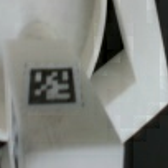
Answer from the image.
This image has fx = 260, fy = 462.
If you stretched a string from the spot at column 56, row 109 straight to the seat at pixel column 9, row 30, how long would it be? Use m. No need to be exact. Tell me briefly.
Best guess: 0.07 meters.
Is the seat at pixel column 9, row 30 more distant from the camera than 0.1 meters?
yes
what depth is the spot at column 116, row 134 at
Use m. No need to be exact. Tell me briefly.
About 0.10 meters.
